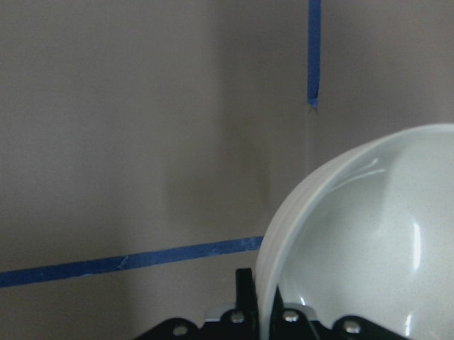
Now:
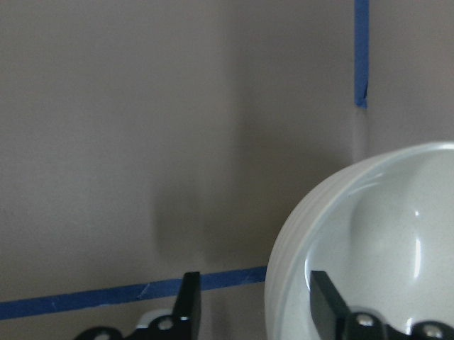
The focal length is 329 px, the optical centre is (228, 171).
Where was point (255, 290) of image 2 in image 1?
[221, 261]
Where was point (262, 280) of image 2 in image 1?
[228, 253]
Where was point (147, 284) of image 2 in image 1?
[125, 256]
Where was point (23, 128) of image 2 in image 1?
[14, 119]
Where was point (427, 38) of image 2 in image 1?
[370, 46]
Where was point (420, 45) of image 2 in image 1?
[364, 52]
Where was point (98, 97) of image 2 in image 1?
[82, 92]
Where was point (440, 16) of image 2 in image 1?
[381, 27]
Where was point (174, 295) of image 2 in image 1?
[150, 266]
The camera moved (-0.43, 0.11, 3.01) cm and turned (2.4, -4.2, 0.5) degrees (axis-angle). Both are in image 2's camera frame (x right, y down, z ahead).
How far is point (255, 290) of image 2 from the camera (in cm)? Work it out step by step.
Same point in image 1: (221, 261)
Lens distortion: small
With the camera's turn undone = (221, 261) rotated by (-2.4, 4.2, -0.5) degrees = (246, 276)
Parallax in y = 276 - 290 = -14 px
Pixels from centre = 276 - 171 = 105 px
Depth = (focal length * move down - pixels from centre * move ahead) / parallax = (329 * 0.11 - 105 * 3.01) / (-14) = (36.19 - 316.05) / (-14) = -279.86 / (-14) = 20.0 cm
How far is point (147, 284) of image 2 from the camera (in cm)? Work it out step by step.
Same point in image 1: (125, 256)
Lens distortion: small
With the camera's turn undone = (125, 256) rotated by (-2.4, 4.2, -0.5) degrees = (151, 270)
Parallax in y = 270 - 284 = -14 px
Pixels from centre = 270 - 171 = 99 px
Depth = (focal length * move down - pixels from centre * move ahead) / parallax = (329 * 0.11 - 99 * 3.01) / (-14) = (36.19 - 297.99) / (-14) = -261.8 / (-14) = 18.7 cm
